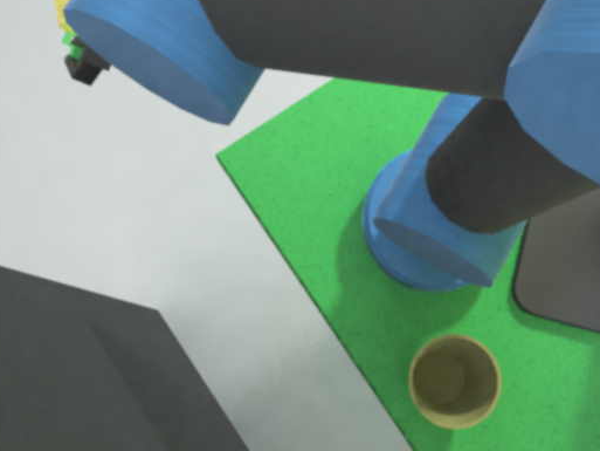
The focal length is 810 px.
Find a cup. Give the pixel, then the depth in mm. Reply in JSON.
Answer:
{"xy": [454, 381], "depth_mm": 750}

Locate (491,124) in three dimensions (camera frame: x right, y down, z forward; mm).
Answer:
(98, -51, 408)

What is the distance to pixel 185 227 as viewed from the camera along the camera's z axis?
159.4 centimetres

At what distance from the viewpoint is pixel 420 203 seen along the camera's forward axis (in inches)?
22.64

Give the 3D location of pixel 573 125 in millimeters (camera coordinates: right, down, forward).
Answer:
(95, -34, 277)

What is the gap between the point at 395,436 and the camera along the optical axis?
1538 mm

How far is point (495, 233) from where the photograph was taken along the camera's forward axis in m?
0.566

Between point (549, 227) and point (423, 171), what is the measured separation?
0.778 ft

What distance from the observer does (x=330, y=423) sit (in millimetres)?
1541

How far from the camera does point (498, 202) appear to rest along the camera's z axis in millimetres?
463

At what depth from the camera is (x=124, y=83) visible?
1637mm

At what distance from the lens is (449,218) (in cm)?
55.9

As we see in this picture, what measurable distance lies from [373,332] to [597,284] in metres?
0.217
